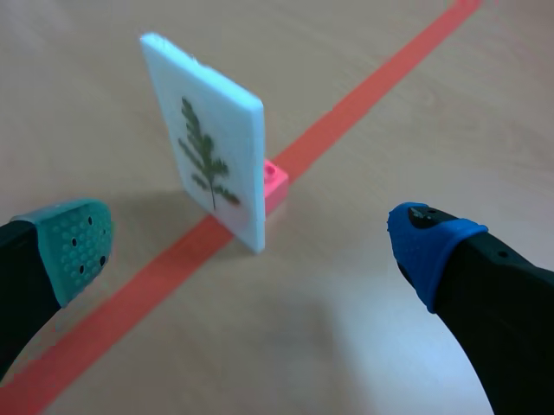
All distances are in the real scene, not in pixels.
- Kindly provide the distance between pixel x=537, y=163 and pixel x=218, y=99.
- 21.3 cm.
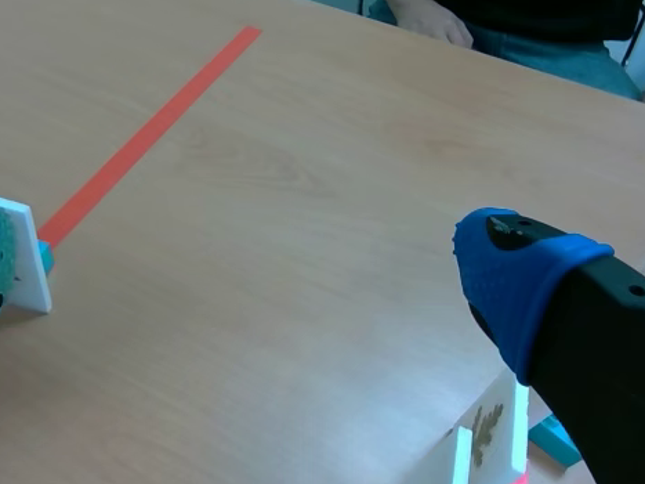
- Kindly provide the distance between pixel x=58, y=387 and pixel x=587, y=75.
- 80.6 cm.
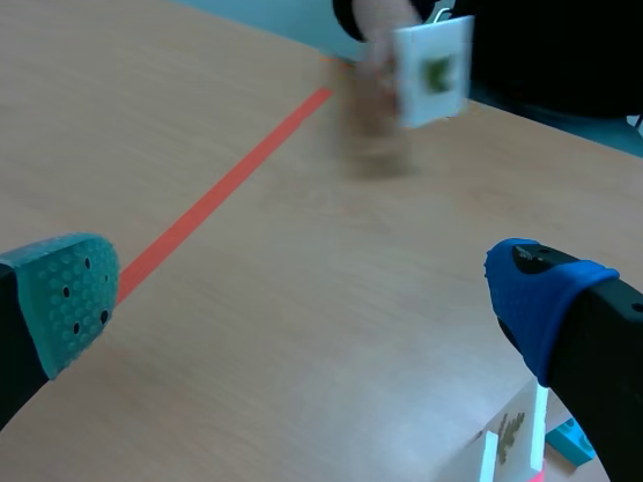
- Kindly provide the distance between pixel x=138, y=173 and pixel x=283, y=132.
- 16.2 cm.
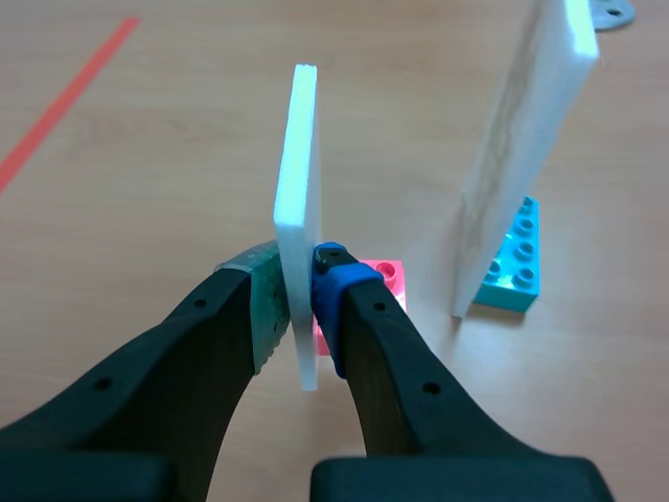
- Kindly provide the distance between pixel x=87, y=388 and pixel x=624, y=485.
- 20.6 cm.
